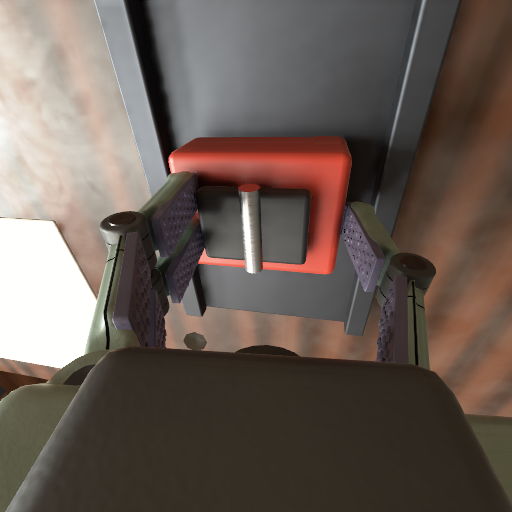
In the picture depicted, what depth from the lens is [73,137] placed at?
7.42 inches

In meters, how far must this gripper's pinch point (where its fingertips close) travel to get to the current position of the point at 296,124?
0.065

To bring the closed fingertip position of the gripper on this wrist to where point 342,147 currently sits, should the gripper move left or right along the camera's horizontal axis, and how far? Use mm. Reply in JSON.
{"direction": "right", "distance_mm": 33}

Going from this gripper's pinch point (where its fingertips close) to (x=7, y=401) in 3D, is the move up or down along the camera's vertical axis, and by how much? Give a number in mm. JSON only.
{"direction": "down", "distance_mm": 36}

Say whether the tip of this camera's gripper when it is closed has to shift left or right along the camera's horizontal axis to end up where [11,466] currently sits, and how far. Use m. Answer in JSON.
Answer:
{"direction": "left", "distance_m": 0.038}

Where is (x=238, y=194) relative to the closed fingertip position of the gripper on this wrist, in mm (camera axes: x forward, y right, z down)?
(-8, -15, -15)

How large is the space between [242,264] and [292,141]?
74 millimetres

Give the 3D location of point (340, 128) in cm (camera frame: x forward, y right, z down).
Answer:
(14.7, 4.7, -7.1)

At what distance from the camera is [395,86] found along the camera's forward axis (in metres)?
0.132

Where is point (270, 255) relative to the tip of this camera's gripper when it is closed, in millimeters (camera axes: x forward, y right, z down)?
(8, 0, 14)

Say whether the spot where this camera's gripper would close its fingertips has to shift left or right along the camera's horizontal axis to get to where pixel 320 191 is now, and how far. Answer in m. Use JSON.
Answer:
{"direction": "right", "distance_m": 0.023}

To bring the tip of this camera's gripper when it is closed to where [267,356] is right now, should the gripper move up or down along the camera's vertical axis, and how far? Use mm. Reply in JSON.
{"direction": "down", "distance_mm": 23}

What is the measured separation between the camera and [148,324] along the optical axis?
0.075m

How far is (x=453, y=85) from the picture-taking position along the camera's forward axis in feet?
0.436

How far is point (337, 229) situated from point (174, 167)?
0.291 ft

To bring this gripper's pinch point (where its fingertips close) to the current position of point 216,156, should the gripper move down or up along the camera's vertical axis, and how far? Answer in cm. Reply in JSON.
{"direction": "up", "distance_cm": 3.4}

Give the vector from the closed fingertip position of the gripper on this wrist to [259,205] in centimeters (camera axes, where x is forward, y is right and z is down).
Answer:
(-0.9, -0.6, -1.0)

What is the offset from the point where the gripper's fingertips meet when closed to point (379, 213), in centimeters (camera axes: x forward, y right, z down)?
(2.6, 6.6, -1.1)

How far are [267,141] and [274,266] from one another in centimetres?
6.9

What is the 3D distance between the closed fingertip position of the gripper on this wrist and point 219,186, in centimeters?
3.3
